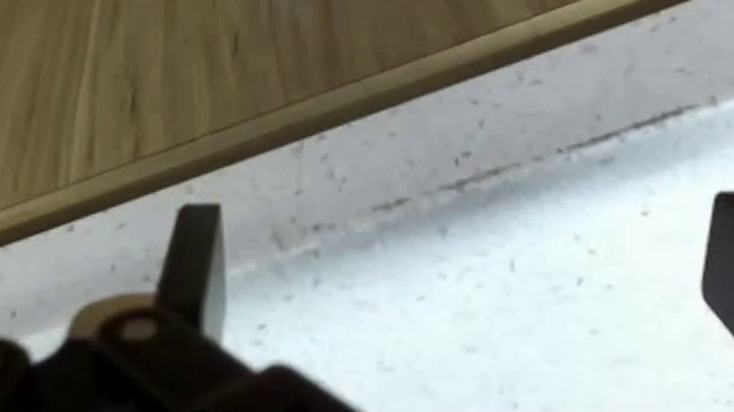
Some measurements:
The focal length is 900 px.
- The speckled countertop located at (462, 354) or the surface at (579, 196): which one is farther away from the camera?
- the speckled countertop located at (462, 354)
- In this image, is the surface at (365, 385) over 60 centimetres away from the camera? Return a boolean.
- false
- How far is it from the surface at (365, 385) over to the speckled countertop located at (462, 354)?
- 2.7 centimetres
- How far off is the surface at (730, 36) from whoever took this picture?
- 20.7 centimetres
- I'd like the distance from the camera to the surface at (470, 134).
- 21.2 centimetres
